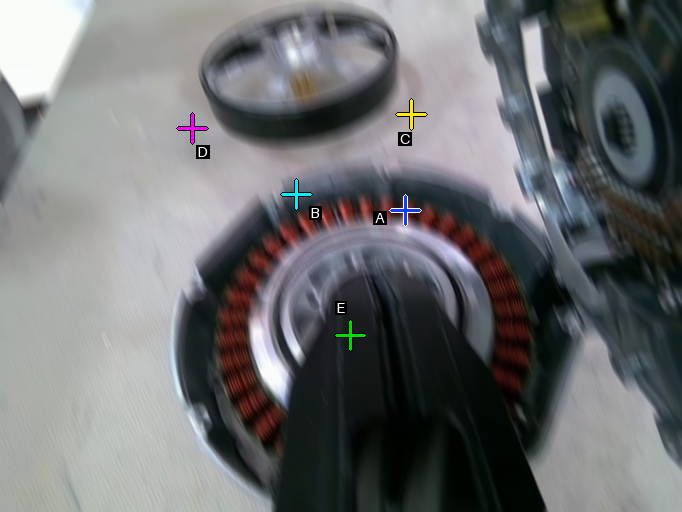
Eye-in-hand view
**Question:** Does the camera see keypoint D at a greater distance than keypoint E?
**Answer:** Yep.

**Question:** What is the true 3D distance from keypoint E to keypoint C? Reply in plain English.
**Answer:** Just about 14.6 cm.

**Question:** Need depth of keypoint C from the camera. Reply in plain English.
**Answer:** Looks like 18.9 cm.

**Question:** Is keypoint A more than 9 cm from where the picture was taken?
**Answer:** Yep.

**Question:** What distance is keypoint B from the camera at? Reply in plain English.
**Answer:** Maybe 12.8 cm.

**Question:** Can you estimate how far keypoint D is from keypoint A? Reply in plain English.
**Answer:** 13.4 cm

